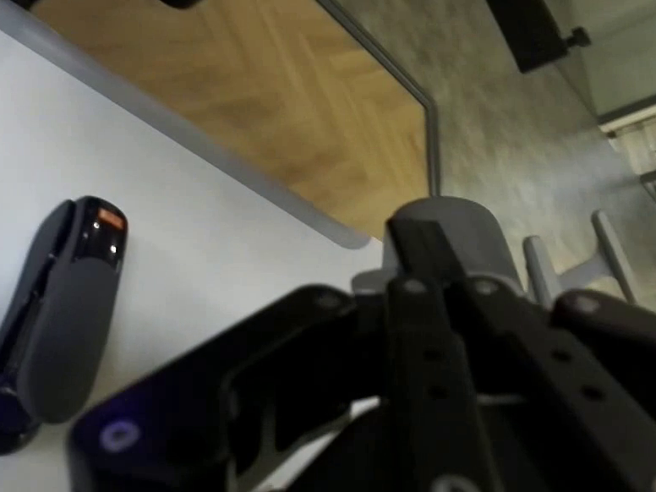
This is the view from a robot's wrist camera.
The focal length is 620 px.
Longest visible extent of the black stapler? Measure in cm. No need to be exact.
approx. 13 cm
